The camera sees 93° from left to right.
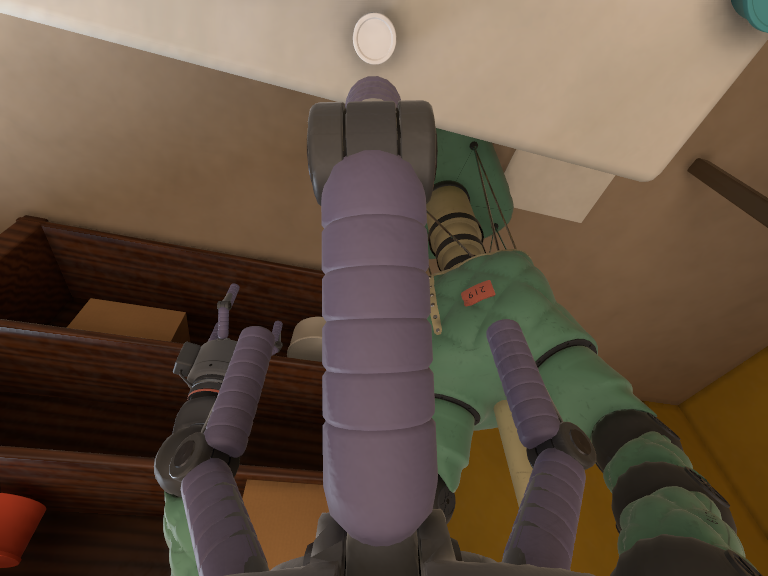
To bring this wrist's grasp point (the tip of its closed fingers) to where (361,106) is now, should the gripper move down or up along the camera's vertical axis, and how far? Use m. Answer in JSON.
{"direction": "up", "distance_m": 0.019}

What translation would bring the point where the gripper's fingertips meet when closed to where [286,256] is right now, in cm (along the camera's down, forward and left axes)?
(-14.7, 162.5, 46.4)

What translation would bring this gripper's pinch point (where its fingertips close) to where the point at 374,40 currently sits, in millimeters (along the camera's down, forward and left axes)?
(-339, 377, 11)

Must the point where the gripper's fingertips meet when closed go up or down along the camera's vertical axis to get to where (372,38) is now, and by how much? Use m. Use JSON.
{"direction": "up", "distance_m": 0.341}

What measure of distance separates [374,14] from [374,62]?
0.055 m

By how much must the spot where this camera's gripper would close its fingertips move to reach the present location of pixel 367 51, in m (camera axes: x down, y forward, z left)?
(-0.330, 0.386, 0.021)

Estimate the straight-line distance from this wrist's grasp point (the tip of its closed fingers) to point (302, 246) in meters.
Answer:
1.643

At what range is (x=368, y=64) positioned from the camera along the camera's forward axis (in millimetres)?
563

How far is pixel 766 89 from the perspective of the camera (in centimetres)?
130.1

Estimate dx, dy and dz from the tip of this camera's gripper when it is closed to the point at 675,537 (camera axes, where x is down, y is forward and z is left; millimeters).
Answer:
(175, 119, -201)

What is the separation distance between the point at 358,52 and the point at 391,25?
0.182 feet

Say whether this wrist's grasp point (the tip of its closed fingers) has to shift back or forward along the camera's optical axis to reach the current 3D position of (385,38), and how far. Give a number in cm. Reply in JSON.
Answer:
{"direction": "forward", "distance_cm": 37.6}

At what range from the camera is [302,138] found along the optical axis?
138.4 cm

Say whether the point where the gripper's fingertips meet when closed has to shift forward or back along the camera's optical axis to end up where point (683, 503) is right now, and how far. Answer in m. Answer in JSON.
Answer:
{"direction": "forward", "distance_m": 0.190}

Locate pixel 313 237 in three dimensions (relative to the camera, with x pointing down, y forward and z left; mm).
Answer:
(-232, 1687, 323)

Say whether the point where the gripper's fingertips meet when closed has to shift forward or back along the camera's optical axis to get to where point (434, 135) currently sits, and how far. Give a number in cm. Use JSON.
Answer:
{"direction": "back", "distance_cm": 8.8}

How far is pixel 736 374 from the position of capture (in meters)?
2.444

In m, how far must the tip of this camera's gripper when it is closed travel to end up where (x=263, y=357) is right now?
0.053

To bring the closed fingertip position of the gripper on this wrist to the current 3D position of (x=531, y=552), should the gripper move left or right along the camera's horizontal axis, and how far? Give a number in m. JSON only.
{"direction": "right", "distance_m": 0.035}

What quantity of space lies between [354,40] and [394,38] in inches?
2.18
